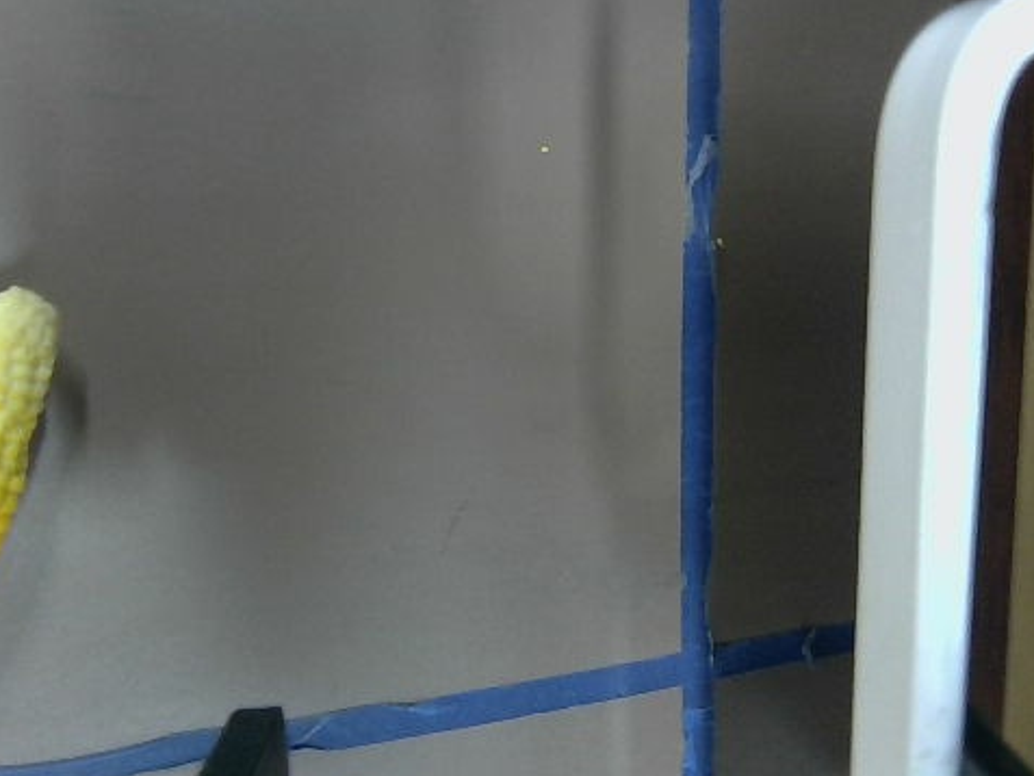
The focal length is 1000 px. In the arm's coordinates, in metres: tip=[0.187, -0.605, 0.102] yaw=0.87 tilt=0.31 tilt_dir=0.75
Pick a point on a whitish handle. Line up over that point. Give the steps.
Whitish handle: pixel (915, 490)
Going straight down, the gripper lands at: (430, 529)
Gap right in the picture ≈ 0.031 m
Gap up in the picture ≈ 0.045 m
Picture right, in the arm's axes = (cos(yaw), sin(yaw)) = (cos(0.87), sin(0.87)) = (0.645, 0.764)
Picture up, in the arm's axes = (-sin(yaw), cos(yaw)) = (-0.764, 0.645)
Move = gap right · picture right + gap up · picture up = 0.031 · (0.645, 0.764) + 0.045 · (-0.764, 0.645) = (-0.014, 0.053) m
Target = tip + move = (0.187, -0.605) + (-0.014, 0.053) = (0.173, -0.552) m
Distance to move = √((-0.014)² + 0.053²) = 0.055 m
Already lined up (within 0.02 m)? 0.055 ≥ 0.02, so no
